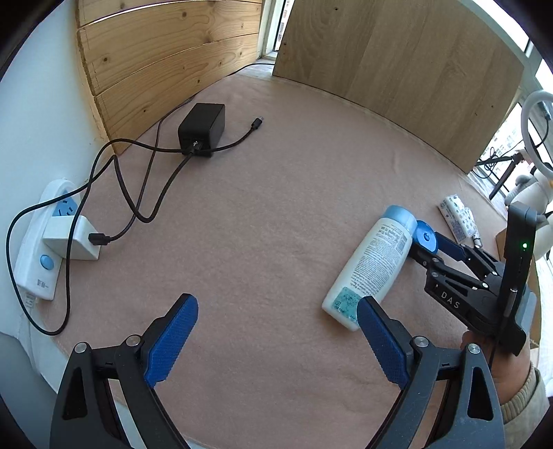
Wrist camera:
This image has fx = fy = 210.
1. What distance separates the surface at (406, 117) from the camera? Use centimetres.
Maybe 35.6 cm.
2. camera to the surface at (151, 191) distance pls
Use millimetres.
I'd estimate 192 mm.
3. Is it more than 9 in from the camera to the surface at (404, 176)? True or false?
true
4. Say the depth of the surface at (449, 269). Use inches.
The camera is 5.9 in from the surface at (449, 269).
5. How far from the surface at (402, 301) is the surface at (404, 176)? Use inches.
~7.9 in
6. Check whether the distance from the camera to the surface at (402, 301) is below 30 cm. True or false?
true
